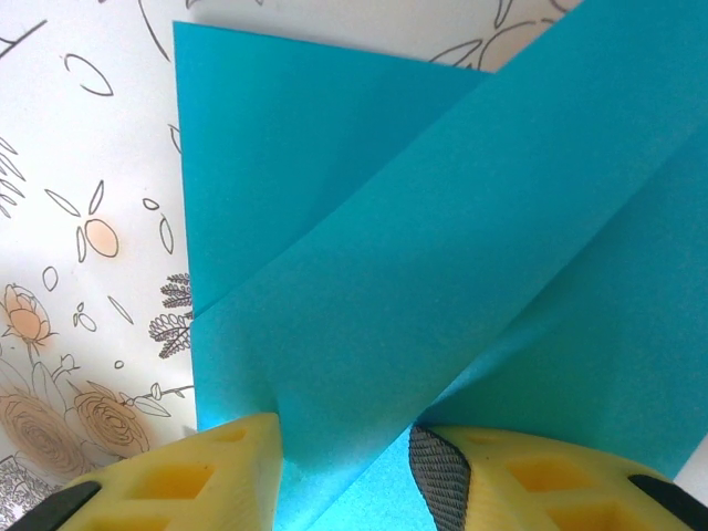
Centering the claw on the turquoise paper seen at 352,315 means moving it 0 cm left and 3 cm up.
